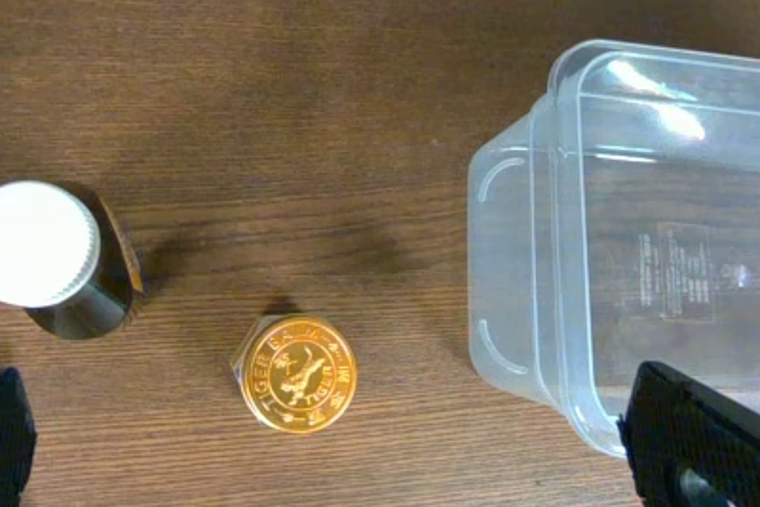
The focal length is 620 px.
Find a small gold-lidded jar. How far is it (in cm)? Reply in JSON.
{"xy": [293, 371], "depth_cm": 21.0}
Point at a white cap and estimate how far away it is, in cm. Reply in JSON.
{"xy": [35, 251], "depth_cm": 14.7}
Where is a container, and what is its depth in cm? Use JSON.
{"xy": [713, 276], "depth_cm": 31.1}
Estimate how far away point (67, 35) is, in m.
0.272
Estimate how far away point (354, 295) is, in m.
0.273
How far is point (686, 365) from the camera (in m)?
0.298
